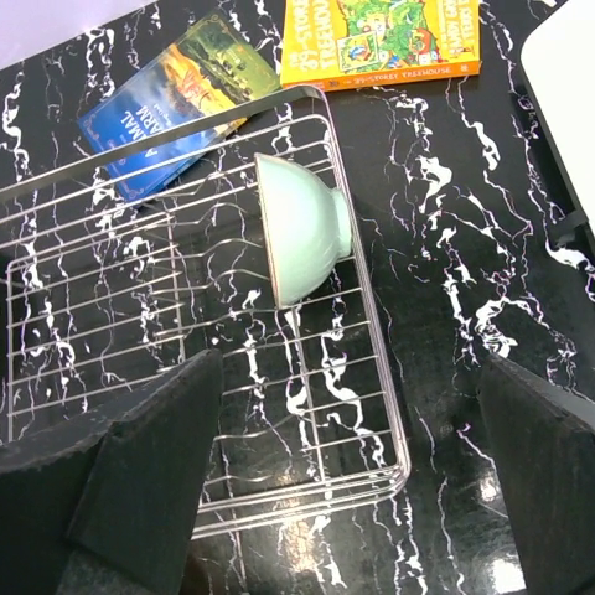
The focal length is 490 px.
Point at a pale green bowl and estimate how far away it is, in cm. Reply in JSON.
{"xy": [304, 213], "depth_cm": 33.4}
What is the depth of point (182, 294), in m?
0.481
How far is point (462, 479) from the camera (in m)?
0.382
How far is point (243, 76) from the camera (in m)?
0.519
